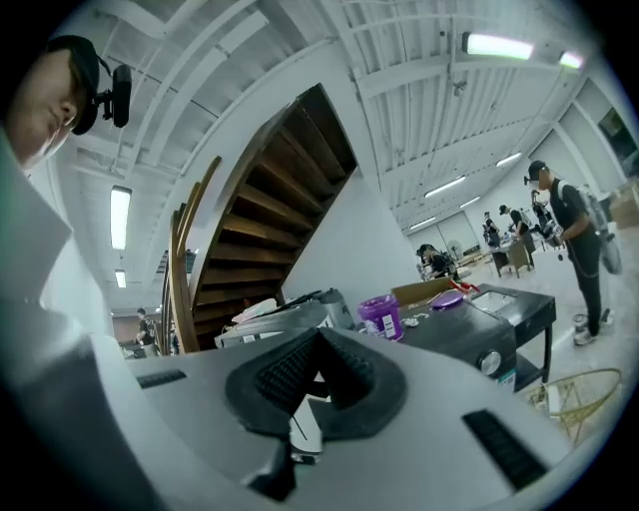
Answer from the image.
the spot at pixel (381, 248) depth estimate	179.2 cm.
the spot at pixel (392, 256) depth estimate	175.0 cm.
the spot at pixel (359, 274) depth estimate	184.8 cm.
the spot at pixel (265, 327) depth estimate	68.2 cm.
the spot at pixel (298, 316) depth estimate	71.9 cm.
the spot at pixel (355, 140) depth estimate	130.6 cm.
